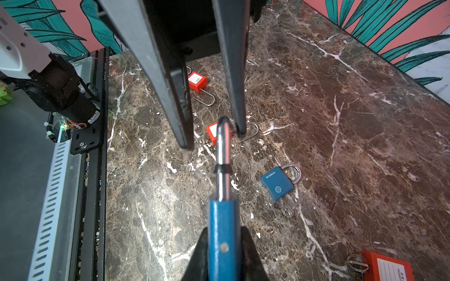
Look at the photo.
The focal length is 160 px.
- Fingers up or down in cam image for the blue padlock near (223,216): up
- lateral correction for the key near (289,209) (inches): 5 to the right
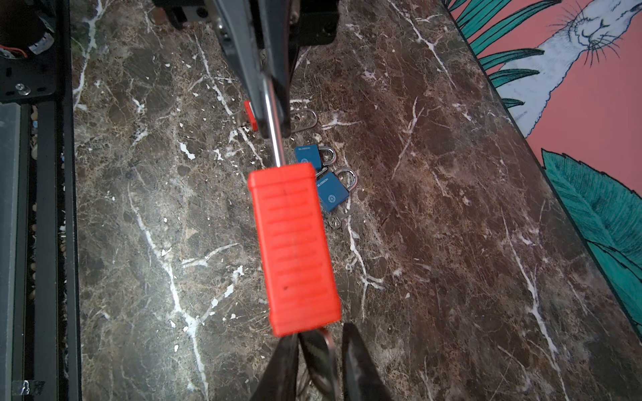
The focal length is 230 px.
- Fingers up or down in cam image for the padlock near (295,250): up
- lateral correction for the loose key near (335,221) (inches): 1 to the right
